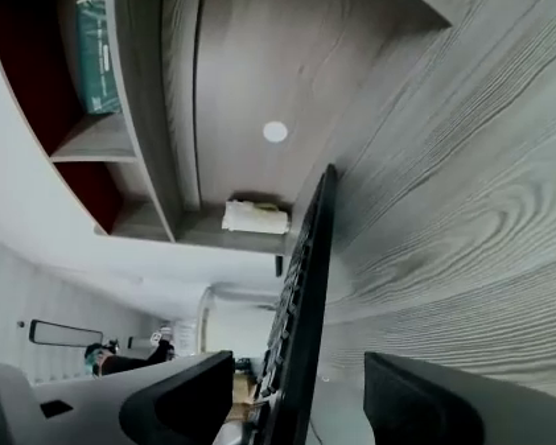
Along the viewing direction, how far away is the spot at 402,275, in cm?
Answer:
It's about 17.7 centimetres away.
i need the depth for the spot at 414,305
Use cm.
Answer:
15.3 centimetres.
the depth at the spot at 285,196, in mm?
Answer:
599 millimetres or so.
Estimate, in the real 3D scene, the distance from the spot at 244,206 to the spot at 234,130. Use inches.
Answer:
They're about 8.8 inches apart.
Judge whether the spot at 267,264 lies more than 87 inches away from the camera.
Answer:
No.
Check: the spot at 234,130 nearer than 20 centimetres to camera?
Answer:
No.
